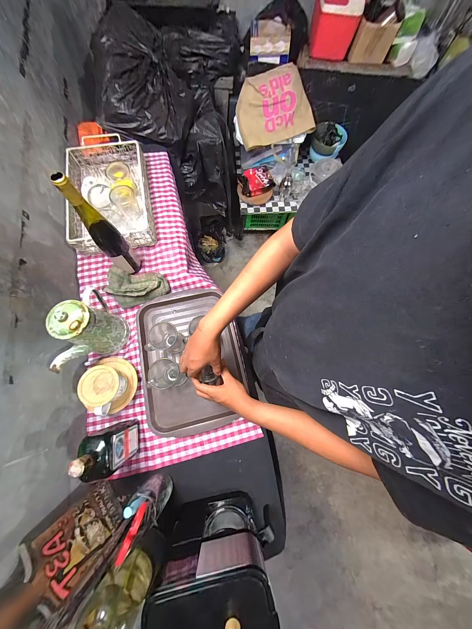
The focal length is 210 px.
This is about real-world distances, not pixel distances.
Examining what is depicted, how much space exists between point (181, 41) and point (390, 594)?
9.798 ft

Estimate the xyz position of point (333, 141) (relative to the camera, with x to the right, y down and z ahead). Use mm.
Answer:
(594, -1050, 1260)

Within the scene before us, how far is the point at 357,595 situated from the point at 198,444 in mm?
1348

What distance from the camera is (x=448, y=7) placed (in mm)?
1111

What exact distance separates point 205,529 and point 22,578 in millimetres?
332

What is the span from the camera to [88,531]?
46.2 cm

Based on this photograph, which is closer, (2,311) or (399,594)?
(2,311)

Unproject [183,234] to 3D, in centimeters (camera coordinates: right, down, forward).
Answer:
(-19.5, -30.0, 77.5)

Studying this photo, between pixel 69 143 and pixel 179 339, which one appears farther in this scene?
pixel 69 143

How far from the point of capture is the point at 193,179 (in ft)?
3.439

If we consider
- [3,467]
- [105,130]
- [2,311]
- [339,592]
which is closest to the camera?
[3,467]

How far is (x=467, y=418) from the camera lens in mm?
152

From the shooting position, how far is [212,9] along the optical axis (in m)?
1.056

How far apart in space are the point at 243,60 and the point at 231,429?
6.292 feet

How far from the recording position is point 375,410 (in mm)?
209

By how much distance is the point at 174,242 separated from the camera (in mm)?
748

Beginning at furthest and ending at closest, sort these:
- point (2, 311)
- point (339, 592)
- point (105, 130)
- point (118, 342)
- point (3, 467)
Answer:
point (339, 592), point (105, 130), point (118, 342), point (2, 311), point (3, 467)

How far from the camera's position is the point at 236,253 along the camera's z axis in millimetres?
1658

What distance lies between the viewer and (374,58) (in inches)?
46.26

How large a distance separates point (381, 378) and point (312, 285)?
0.133 metres

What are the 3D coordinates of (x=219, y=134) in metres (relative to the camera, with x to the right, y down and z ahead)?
(-0.077, -0.828, 0.950)

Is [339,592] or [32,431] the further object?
[339,592]

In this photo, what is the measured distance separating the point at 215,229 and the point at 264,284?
120.8cm
